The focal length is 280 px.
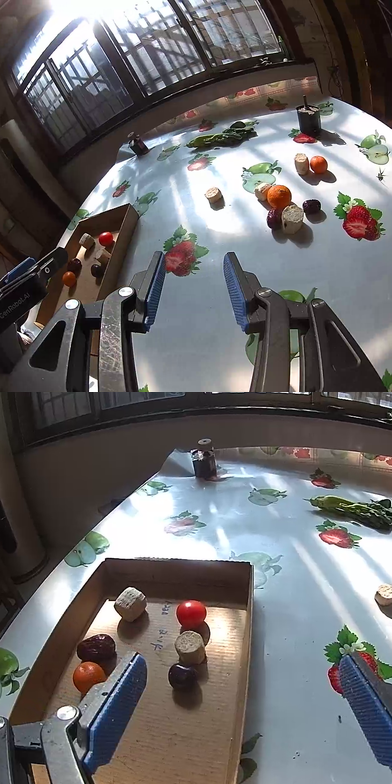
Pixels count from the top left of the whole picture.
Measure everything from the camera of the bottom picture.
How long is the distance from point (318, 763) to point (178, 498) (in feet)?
1.805

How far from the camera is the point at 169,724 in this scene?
22.3 cm

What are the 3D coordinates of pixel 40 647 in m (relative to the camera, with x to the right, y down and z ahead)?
(-0.202, 0.075, 0.309)

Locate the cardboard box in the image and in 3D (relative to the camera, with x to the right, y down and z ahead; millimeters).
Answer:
(231,635), at (37, 51, 290)

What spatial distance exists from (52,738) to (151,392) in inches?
69.10

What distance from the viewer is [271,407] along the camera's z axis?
105.6cm

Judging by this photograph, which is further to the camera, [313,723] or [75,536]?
[75,536]

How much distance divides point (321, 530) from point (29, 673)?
1.531ft

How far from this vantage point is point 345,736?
0.187m

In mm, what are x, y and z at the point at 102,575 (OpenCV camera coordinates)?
(-129, -16, 366)

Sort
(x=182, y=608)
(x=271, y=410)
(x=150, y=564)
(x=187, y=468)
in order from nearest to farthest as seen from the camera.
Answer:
(x=182, y=608) → (x=150, y=564) → (x=187, y=468) → (x=271, y=410)

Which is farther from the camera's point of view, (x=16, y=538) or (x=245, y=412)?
(x=16, y=538)

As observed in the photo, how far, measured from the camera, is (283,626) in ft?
0.955

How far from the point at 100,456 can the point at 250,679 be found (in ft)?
5.170

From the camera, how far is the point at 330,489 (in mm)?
555

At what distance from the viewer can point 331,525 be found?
0.435 meters

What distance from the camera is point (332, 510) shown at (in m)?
0.473

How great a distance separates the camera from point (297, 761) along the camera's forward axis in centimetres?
18.2
